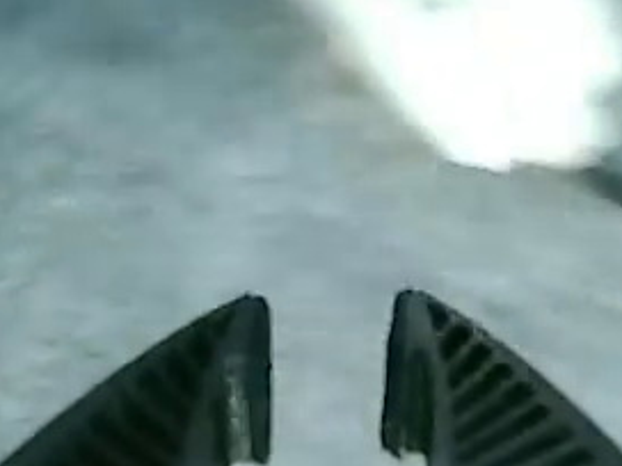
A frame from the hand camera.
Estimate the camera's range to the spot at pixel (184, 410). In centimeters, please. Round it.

11

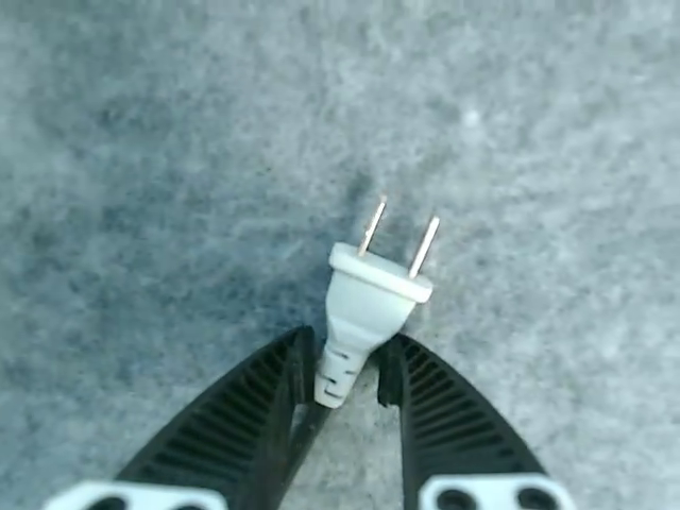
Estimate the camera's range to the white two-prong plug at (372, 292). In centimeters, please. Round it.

10

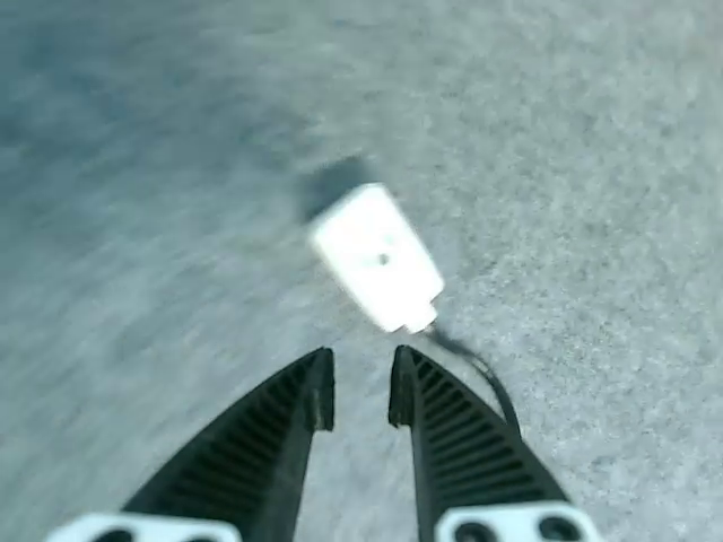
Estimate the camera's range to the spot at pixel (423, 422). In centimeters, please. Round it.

10

